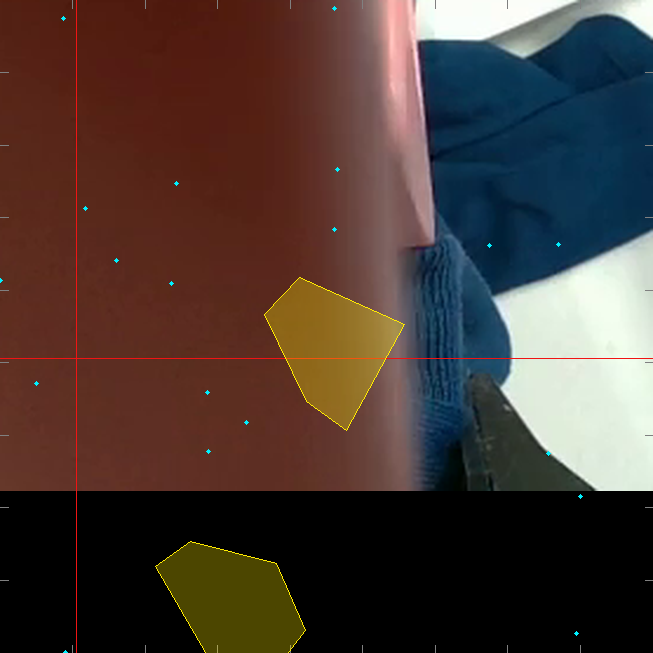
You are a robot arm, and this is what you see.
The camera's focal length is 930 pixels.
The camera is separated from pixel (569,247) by 40.4cm.
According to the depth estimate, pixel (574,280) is 41.3cm from the camera.
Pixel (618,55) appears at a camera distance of 41.0cm.
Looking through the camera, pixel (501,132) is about 38.5cm away.
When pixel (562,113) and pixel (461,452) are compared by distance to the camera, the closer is pixel (461,452).
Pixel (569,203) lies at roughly 39.5cm from the camera.
